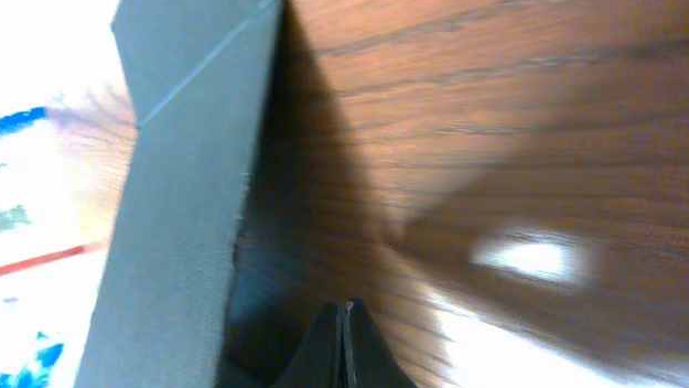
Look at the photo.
> Figure out whether the spot at pixel (373, 202) or the spot at pixel (611, 225) is nearer the camera.
spot at pixel (611, 225)
> what depth is the spot at pixel (470, 17) at
In cm, please. Number only.
7.4
> What is the distance between the camera and the spot at pixel (523, 108), in cm? Number only.
7.1
> nearer the camera? the spot at pixel (394, 351) or the spot at pixel (72, 109)
spot at pixel (394, 351)
> What depth does the camera see the spot at pixel (279, 358) at, in cm? Number only.
18.0
> Checking: how far is the spot at pixel (394, 351) from the spot at pixel (470, 17), in cm? Number only.
9.8
> Distance from the spot at pixel (523, 108) to the spot at pixel (611, 225), in cm? Number only.
2.7
